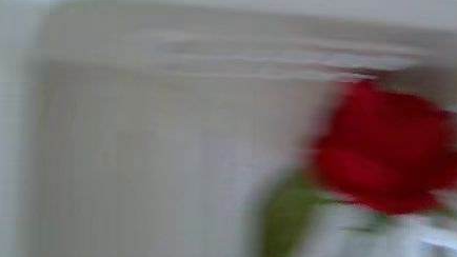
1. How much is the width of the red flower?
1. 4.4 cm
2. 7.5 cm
2
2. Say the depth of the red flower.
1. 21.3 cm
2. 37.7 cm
1
